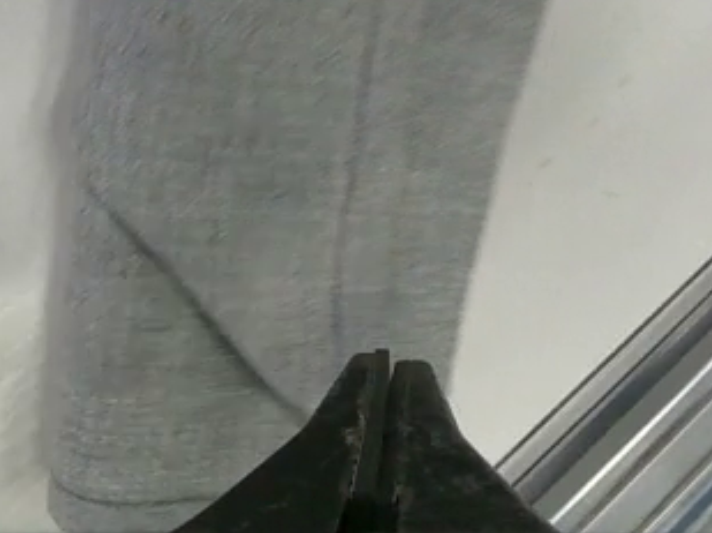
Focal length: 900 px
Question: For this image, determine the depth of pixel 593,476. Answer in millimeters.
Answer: 293 mm.

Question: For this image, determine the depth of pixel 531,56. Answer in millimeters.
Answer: 214 mm.

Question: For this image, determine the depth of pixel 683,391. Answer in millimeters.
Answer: 301 mm.

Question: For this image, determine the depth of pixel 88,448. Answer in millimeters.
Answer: 191 mm.

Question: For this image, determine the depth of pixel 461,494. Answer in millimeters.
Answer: 86 mm.

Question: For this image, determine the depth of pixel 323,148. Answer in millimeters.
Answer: 193 mm.

